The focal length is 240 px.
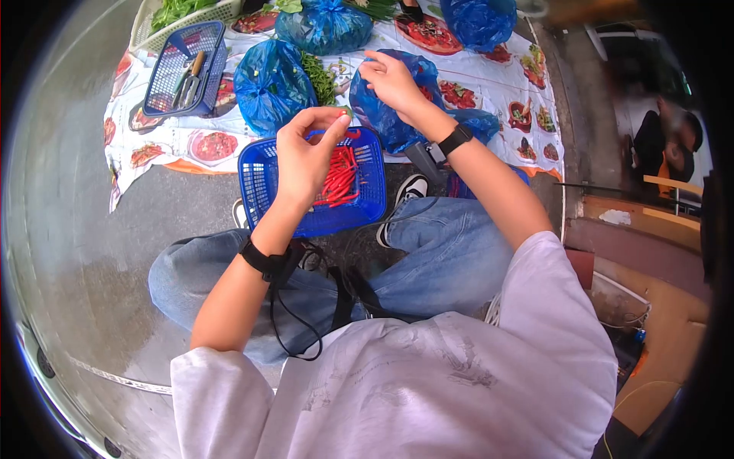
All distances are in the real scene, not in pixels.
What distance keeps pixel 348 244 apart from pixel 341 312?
36.8cm

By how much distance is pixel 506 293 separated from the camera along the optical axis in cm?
25.5

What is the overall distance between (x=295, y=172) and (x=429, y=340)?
0.929 ft

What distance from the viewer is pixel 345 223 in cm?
57.3

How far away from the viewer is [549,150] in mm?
975

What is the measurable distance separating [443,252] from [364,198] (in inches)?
11.72

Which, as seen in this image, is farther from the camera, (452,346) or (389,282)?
(389,282)

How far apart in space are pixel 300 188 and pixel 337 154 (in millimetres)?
422

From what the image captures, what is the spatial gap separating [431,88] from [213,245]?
2.203 feet

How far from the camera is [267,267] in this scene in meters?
0.269

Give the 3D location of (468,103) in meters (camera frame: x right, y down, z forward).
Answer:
(0.456, -0.529, 0.804)

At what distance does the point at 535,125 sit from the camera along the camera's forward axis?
36.28 inches

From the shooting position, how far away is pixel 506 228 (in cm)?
29.1

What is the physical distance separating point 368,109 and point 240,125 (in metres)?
0.417

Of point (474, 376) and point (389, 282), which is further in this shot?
point (389, 282)

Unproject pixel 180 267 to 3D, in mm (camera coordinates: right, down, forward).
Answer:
(-249, 52, 254)

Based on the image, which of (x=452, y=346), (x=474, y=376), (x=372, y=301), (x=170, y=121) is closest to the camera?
(x=474, y=376)

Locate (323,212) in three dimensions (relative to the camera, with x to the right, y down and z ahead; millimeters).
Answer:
(-102, -50, 666)

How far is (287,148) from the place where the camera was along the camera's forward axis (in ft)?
0.861

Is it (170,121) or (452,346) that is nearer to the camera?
(452,346)

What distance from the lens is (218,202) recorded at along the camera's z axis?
0.667 metres

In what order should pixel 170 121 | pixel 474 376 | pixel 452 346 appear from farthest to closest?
pixel 170 121
pixel 452 346
pixel 474 376

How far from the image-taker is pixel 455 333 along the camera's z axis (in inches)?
10.59
